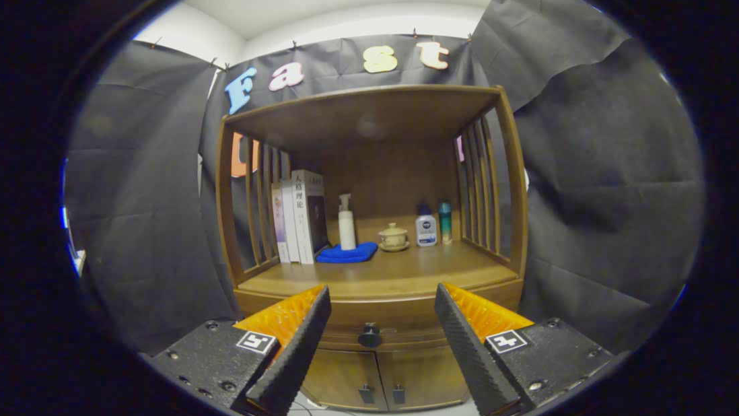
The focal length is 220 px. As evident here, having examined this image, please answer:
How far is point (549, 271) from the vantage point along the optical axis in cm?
62.6

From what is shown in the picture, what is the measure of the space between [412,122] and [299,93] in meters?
0.92

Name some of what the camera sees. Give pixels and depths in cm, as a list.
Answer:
- countertop [381,277]: 40.2 cm
- white pump bottle [347,223]: 60.8 cm
- blue cloth [347,253]: 52.8 cm
- lidded cup [393,237]: 56.7 cm
- dark round knob [369,336]: 27.8 cm

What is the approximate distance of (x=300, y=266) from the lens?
19.37 inches

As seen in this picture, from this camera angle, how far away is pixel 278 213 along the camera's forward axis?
51.6cm

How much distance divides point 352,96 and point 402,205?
39.7 cm

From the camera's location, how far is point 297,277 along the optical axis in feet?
1.37

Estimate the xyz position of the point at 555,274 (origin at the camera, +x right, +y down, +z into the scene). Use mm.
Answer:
(743, 327, 587)

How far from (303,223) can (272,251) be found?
128 millimetres

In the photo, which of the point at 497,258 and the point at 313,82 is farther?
the point at 313,82

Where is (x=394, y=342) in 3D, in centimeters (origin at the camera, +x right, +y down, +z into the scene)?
(3.5, 26.4, 29.7)

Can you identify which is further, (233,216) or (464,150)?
(464,150)

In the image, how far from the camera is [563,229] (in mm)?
589

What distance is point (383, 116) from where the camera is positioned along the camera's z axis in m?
0.42

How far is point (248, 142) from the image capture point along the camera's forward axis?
0.43 metres

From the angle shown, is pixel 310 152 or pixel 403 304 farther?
pixel 310 152

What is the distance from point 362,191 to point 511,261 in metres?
0.46

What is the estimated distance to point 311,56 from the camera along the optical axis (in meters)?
1.02
